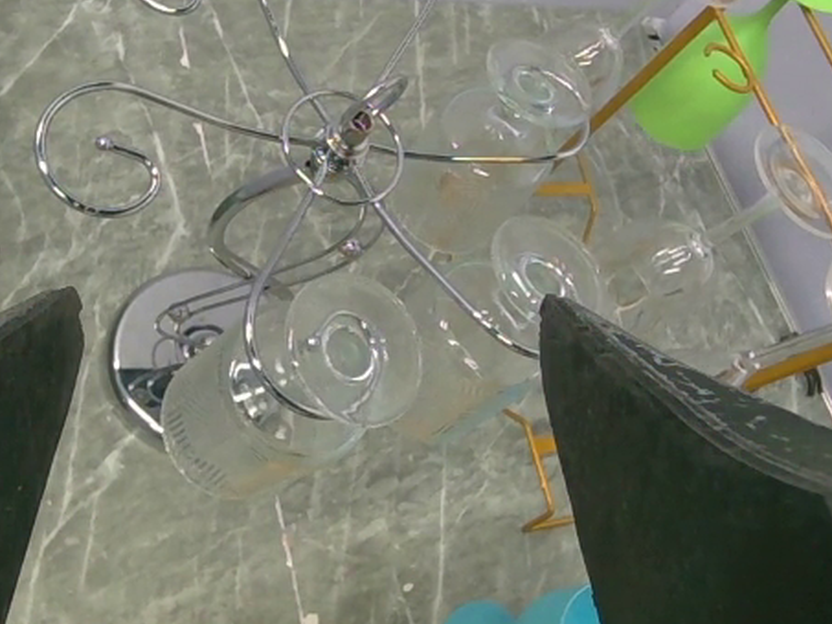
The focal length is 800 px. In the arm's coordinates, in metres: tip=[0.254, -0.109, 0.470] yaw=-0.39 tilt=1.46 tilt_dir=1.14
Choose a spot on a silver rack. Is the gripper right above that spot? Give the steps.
Silver rack: pixel (327, 156)
Going straight down, the gripper lands at: (81, 591)
Offset right in the picture: about 0.048 m
Offset up in the picture: about 0.138 m
Picture right, in the arm's axes = (cos(yaw), sin(yaw)) = (cos(-0.39), sin(-0.39)) = (0.925, -0.380)
Picture up, in the arm's axes = (-sin(yaw), cos(yaw)) = (0.380, 0.925)
Move = offset right * picture right + offset up * picture up = 0.048 * (0.925, -0.380) + 0.138 * (0.380, 0.925) = (0.097, 0.109) m
New position = tip + move = (0.254, -0.109) + (0.097, 0.109) = (0.351, 0.000) m
Distance to move = sqrt(0.097^2 + 0.109^2) = 0.146 m
Lined up (within 0.02 m)? 0.146 >= 0.02, so no
